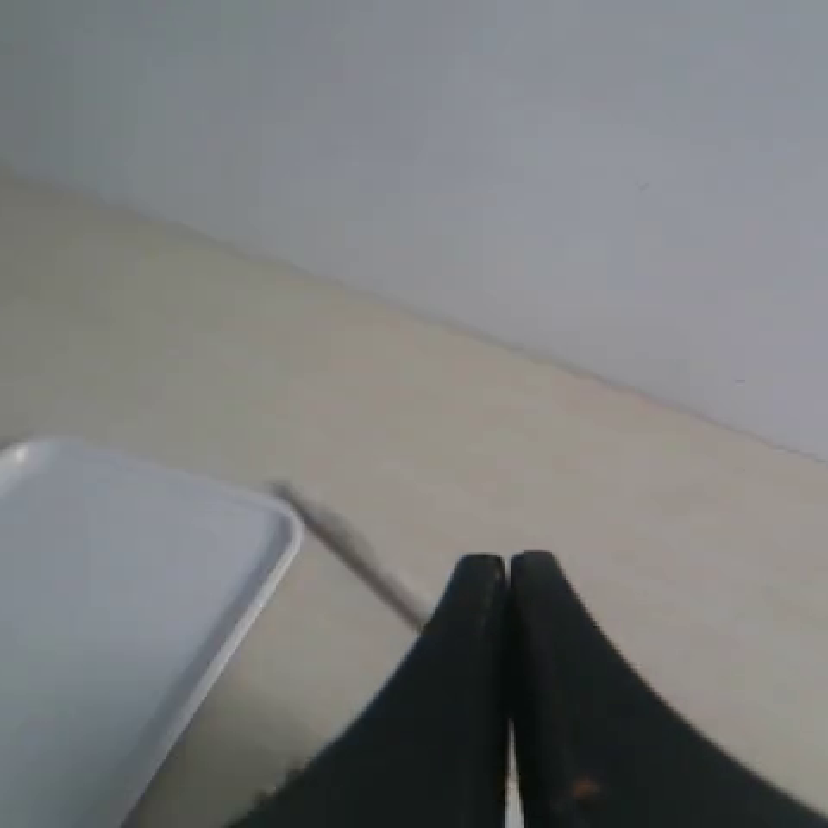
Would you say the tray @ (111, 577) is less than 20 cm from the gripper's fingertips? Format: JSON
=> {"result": false}
